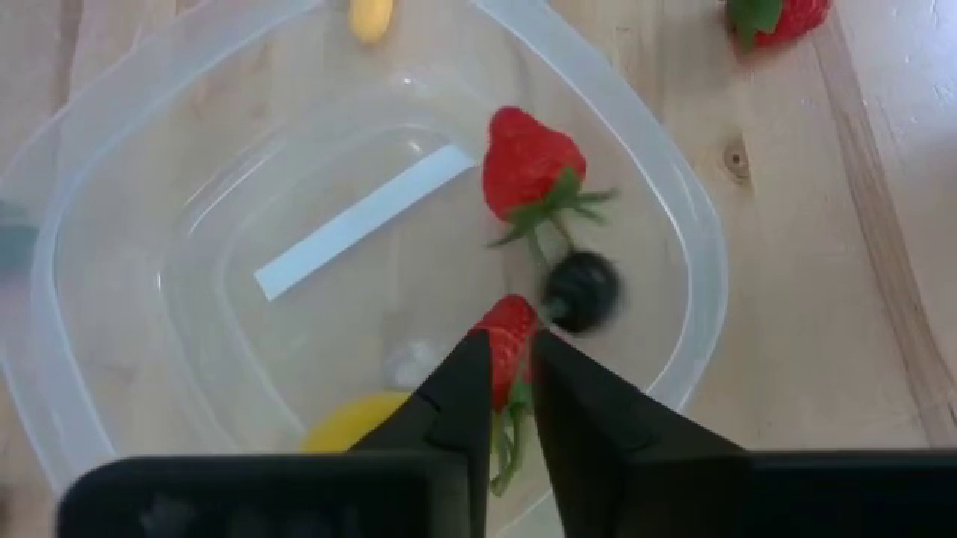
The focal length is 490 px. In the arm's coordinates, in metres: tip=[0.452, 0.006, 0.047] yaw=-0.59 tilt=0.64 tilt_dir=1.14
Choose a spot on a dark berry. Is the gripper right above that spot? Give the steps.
Dark berry: at (583, 284)
Spot straight below the gripper: (528, 367)
Offset right in the picture ~ 0.017 m
Offset up in the picture ~ 0.021 m
Picture right, in the arm's axes = (cos(yaw), sin(yaw)) = (cos(-0.59), sin(-0.59)) = (0.831, -0.556)
Picture up, in the arm's axes = (-sin(yaw), cos(yaw)) = (0.556, 0.831)
Move = offset right * picture right + offset up * picture up = 0.017 * (0.831, -0.556) + 0.021 * (0.556, 0.831) = (0.026, 0.008) m
Goal = tip + move = (0.452, 0.006) + (0.026, 0.008) = (0.478, 0.014) m
Length of the move = sqrt(0.026**2 + 0.008**2) = 0.027 m
Lined up (within 0.02 m)? 0.027 >= 0.02, so no
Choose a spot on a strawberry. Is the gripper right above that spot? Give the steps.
Strawberry: at (769, 23)
Spot straight below the gripper: (528, 367)
Offset right in the picture ~ 0.084 m
Offset up in the picture ~ 0.113 m
Picture right, in the arm's axes = (cos(yaw), sin(yaw)) = (cos(-0.59), sin(-0.59)) = (0.831, -0.556)
Picture up, in the arm's axes = (-sin(yaw), cos(yaw)) = (0.556, 0.831)
Move = offset right * picture right + offset up * picture up = 0.084 * (0.831, -0.556) + 0.113 * (0.556, 0.831) = (0.133, 0.047) m
Goal = tip + move = (0.452, 0.006) + (0.133, 0.047) = (0.585, 0.053) m
Length of the move = sqrt(0.133**2 + 0.047**2) = 0.141 m
Lined up (within 0.02 m)? 0.141 >= 0.02, so no
